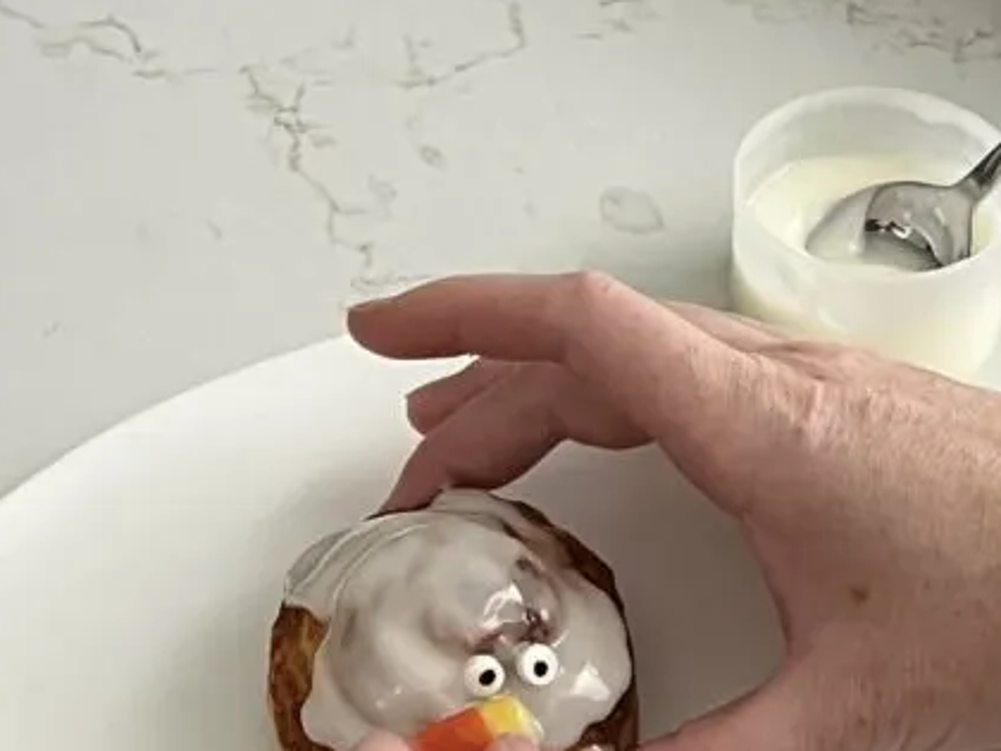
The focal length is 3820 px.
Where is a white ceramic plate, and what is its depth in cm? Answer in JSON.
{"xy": [163, 745], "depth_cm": 77.6}
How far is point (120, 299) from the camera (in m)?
0.892
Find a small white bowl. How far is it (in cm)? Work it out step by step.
Position in the image: (861, 287)
Opposite edges: (754, 129), (999, 337)
Size in the image = √((999 − 754)² + (337 − 129)²) = 321 px
True size ≈ 7.2 cm
Depth = focal length × true size ÷ size in the image = 3820 × 7.2 ÷ 321 = 85.7 cm
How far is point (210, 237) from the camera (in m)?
0.909
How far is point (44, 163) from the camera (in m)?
0.932
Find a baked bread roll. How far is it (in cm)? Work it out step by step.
Position in the image: (449, 644)
Opposite edges: (268, 649), (625, 640)
Size in the image = √((625 − 268)² + (649 − 640)²) = 357 px
True size ≈ 7.1 cm
Depth = focal length × true size ÷ size in the image = 3820 × 7.1 ÷ 357 = 76.0 cm
